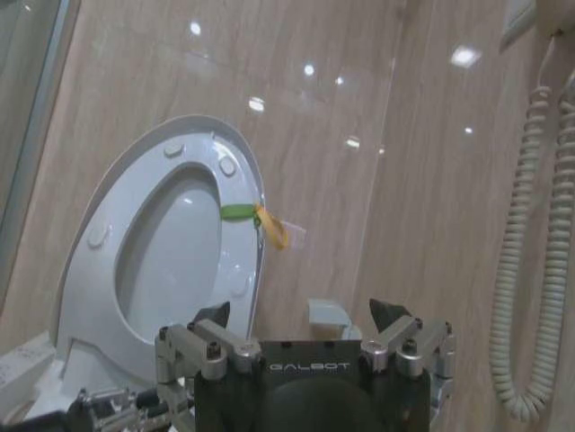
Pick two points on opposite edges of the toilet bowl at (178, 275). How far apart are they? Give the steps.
Actual size ~ 36.6 cm
Opposite edges: (70, 253), (256, 291)
Apparent size = sqrt((256 - 70)**2 + (291 - 253)**2) = 190 px
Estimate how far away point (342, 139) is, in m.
0.964
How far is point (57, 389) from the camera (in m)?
0.498
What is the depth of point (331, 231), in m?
0.923
